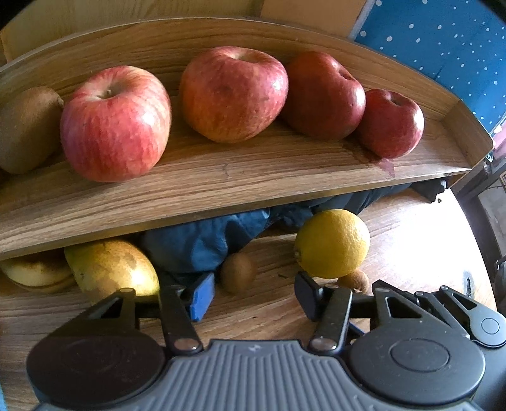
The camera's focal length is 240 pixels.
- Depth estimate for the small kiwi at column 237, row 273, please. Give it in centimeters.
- I'd estimate 15.8 cm.
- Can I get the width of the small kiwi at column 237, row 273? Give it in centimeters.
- 2.8 cm, roughly.
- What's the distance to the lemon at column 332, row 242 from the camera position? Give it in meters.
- Its depth is about 0.158 m.
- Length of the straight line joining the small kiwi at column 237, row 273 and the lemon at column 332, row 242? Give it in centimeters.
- Just about 6.9 cm.
